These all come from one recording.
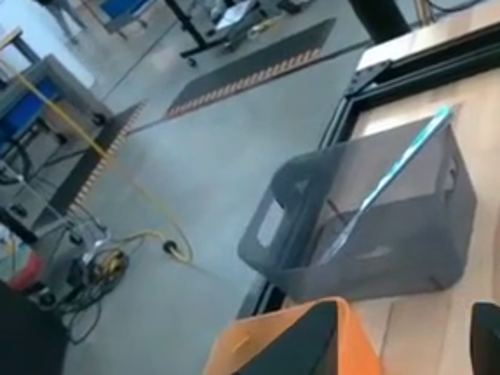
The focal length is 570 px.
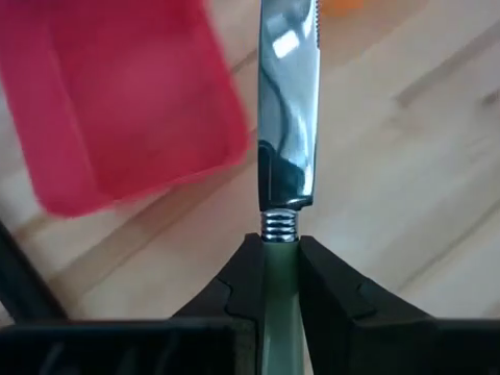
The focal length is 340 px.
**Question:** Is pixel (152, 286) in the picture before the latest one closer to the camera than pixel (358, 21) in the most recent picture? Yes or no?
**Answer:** no

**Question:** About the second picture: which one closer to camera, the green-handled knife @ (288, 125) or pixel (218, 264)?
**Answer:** the green-handled knife @ (288, 125)

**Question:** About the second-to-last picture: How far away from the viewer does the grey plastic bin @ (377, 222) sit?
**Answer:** 0.47 m

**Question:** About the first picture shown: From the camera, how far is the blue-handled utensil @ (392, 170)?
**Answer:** 0.49 m

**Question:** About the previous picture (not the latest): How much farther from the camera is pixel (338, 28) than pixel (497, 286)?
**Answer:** 3.58 m

